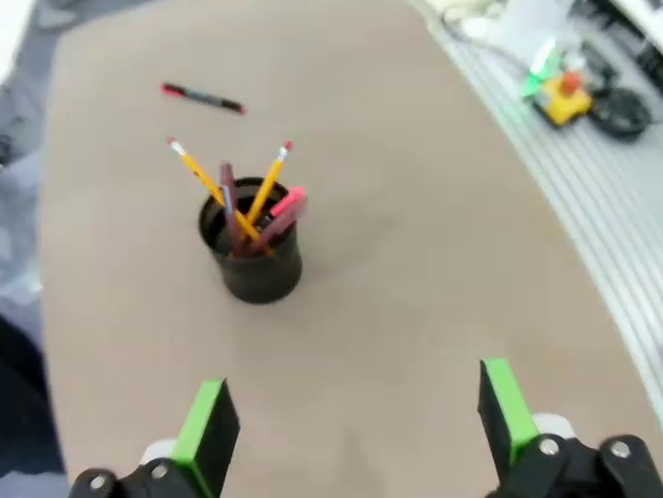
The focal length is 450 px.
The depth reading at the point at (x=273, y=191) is 39 centimetres.
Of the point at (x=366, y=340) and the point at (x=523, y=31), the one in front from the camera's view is the point at (x=366, y=340).
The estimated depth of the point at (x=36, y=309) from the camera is 137 centimetres.
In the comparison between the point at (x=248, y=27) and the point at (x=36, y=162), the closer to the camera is the point at (x=248, y=27).
